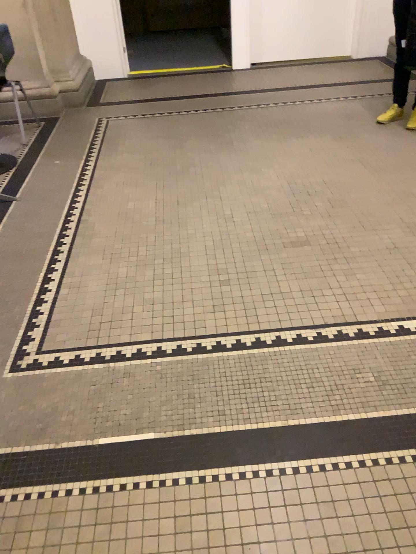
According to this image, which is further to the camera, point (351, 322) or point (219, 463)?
point (351, 322)

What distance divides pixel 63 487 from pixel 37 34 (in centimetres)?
396

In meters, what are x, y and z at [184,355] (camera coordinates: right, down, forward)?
(-0.09, 0.32, 1.75)

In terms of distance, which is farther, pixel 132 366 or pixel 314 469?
pixel 132 366

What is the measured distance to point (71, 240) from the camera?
8.11 feet

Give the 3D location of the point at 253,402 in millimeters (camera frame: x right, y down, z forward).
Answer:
(157, 446, 1554)

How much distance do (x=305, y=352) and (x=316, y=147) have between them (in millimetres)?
2026

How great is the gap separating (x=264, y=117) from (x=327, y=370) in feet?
9.24

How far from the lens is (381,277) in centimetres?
205

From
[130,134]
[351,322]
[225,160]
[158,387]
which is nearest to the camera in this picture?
[158,387]

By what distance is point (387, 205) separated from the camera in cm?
256

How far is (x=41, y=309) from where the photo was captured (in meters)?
2.01

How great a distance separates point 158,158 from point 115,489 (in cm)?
245

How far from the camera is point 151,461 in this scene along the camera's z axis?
139 cm

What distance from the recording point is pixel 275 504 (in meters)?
1.27

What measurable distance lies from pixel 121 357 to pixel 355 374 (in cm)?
86

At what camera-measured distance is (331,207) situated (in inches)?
101

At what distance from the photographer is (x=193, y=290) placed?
2062 millimetres

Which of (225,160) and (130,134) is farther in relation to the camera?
(130,134)

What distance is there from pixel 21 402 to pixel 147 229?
3.88 ft

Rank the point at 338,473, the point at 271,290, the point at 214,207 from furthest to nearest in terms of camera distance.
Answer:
the point at 214,207
the point at 271,290
the point at 338,473

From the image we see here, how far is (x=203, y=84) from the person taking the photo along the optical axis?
4.85 meters

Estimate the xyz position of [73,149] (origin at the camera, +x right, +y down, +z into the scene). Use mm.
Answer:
(-1034, -944, 3553)
